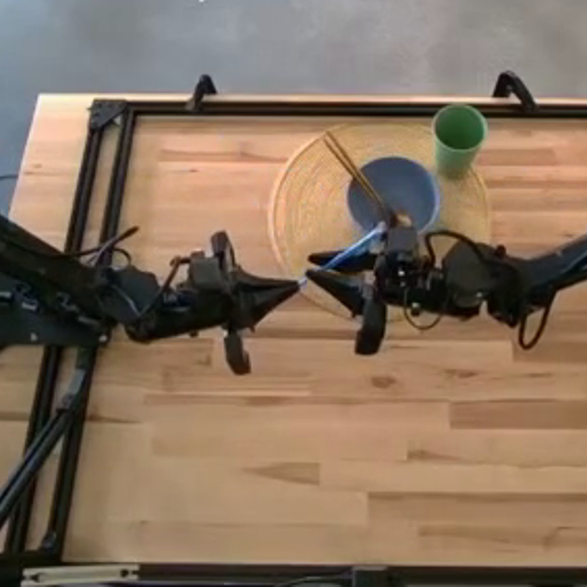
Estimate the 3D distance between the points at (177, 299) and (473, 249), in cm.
36.2
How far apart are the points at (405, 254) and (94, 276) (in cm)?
37.8
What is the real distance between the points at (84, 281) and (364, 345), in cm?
34.4
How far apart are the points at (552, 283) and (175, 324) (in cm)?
45.1
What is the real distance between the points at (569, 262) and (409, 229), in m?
0.185
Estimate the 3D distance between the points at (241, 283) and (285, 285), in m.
0.054
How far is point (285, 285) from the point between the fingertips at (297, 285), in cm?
1.7
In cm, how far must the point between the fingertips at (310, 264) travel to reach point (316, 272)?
1.9
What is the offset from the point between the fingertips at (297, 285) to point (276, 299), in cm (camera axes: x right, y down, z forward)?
-2.5, 1.8, -0.7
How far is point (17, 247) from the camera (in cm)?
73.6
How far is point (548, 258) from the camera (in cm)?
77.3
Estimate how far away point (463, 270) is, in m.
0.723
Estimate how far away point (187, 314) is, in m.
0.793
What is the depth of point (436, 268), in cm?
80.6
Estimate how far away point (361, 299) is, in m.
0.771
